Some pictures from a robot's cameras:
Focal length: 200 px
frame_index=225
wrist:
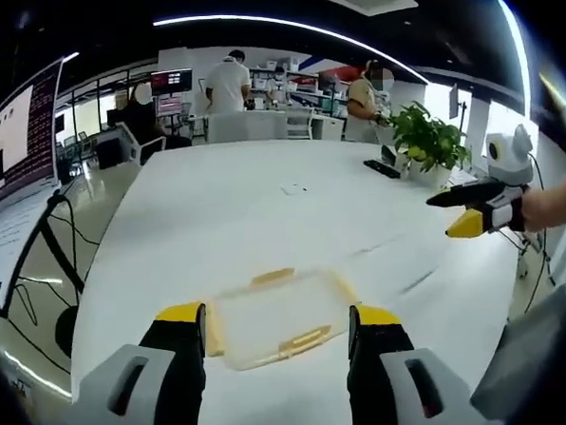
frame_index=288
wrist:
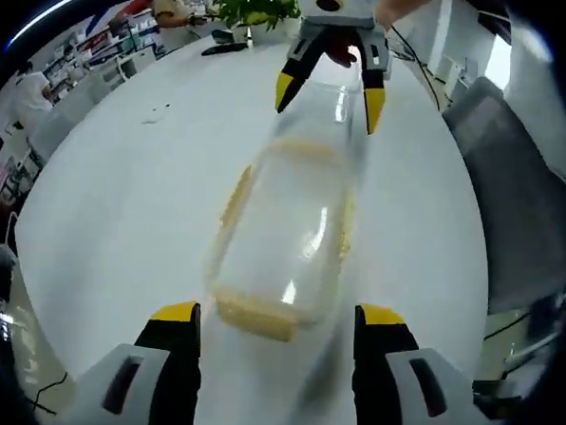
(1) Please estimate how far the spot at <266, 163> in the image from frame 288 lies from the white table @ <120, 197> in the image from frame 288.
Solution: 20.7 centimeters
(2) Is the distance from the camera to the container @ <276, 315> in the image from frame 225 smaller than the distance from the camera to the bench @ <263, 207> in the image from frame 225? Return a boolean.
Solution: true
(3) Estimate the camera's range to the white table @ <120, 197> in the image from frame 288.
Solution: 20.7 centimeters
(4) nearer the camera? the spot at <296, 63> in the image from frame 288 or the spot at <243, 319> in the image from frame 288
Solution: the spot at <243, 319> in the image from frame 288
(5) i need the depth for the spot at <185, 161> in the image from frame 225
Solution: 69.8 centimeters
